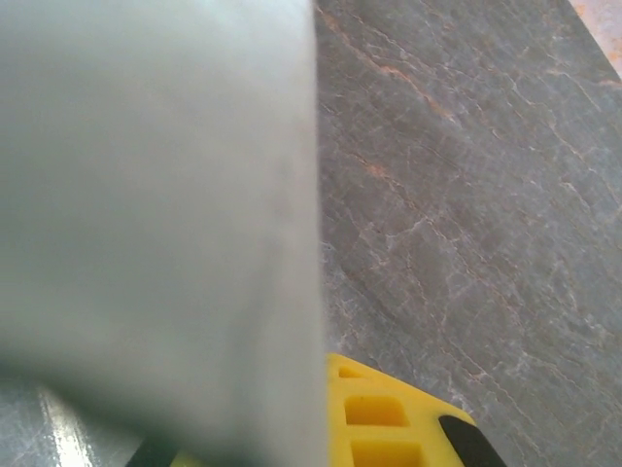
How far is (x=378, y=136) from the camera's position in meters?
0.358

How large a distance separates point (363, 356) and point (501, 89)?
1.032 ft

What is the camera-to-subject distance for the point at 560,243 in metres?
0.366

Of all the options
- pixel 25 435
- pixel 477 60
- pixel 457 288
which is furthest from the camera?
pixel 477 60

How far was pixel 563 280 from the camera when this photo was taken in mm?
355

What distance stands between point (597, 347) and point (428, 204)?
0.662 feet

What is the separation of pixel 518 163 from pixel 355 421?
14.98 inches

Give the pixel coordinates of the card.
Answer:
(156,215)

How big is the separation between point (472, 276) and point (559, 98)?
9.44 inches

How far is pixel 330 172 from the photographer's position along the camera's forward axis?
338mm

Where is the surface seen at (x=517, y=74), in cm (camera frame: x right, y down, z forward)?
(22.2, -17.1, 41.3)

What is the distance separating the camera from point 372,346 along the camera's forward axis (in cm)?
30.5

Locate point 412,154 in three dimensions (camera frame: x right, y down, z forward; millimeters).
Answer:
(93, -72, 360)

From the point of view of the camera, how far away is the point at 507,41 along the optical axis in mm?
423

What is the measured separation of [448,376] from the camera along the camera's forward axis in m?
0.310

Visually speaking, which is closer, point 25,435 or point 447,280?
point 25,435

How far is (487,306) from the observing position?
333 millimetres

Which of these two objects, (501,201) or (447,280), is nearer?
(447,280)
